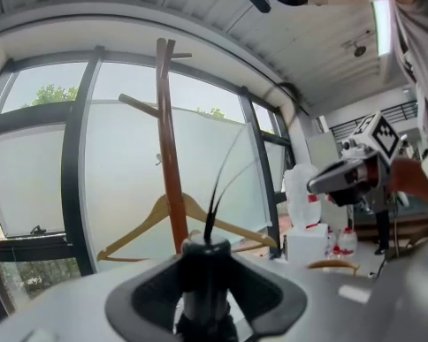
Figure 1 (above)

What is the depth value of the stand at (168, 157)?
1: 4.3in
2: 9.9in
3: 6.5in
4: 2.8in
2
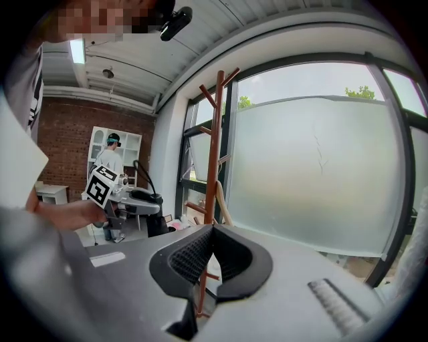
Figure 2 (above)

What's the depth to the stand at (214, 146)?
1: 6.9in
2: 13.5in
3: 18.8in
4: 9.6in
2
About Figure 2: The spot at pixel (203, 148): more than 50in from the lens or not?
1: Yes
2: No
1
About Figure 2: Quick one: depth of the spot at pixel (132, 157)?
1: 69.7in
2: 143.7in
1
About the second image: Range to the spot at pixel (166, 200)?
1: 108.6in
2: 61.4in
2
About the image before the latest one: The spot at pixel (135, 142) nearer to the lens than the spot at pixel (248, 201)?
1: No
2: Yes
2
